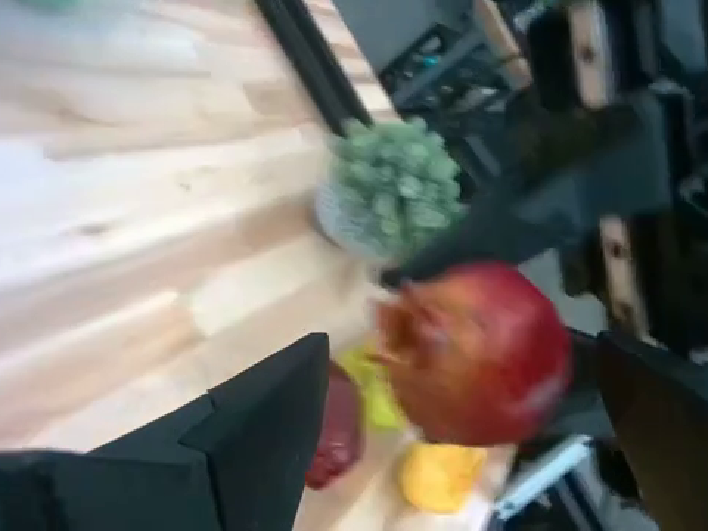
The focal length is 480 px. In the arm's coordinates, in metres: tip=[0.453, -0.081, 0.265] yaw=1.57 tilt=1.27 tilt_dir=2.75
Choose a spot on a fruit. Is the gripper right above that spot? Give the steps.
Fruit: pixel (474, 348)
Going straight down, the gripper lands at: (470, 353)
Offset right in the picture ≈ -0.004 m
Offset up in the picture ≈ -0.002 m
Picture right, in the arm's axes = (cos(yaw), sin(yaw)) = (cos(1.57), sin(1.57)) = (0.001, 1.000)
Picture up, in the arm's axes = (-sin(yaw), cos(yaw)) = (-1.000, 0.001)
Move = offset right × picture right + offset up × picture up = -0.004 × (0.001, 1.000) + (-0.002) × (-1.000, 0.001) = (0.002, -0.004) m
Target = tip + move = (0.453, -0.081) + (0.002, -0.004) = (0.455, -0.085) m
Length of the move = √(0.002² + (-0.004)²) = 0.004 m
Lined up (within 0.02 m)? 0.004 < 0.02, so yes
